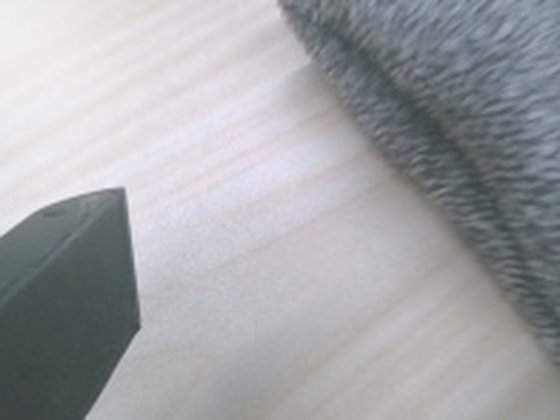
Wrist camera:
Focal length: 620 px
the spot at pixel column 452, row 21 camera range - 10.3 cm
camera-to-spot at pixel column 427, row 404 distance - 11.7 cm
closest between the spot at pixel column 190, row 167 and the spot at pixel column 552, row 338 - the spot at pixel column 552, row 338
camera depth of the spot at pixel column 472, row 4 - 10.6 cm
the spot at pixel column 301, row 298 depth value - 12.8 cm
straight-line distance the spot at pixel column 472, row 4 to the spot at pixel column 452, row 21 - 0.7 cm
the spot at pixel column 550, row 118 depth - 10.3 cm
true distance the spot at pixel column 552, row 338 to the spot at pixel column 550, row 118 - 4.4 cm
